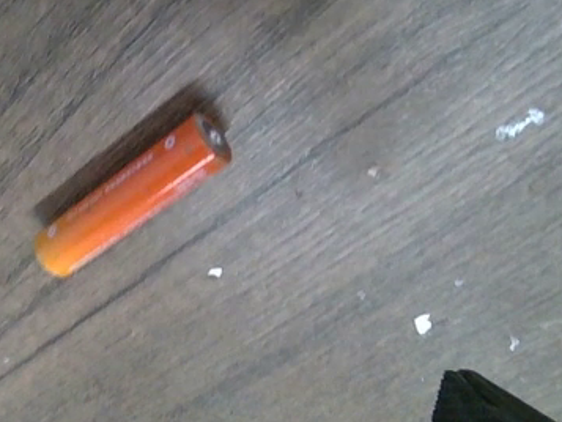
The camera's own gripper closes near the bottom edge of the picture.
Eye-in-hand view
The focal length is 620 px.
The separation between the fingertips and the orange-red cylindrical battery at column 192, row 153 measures 0.041 m.
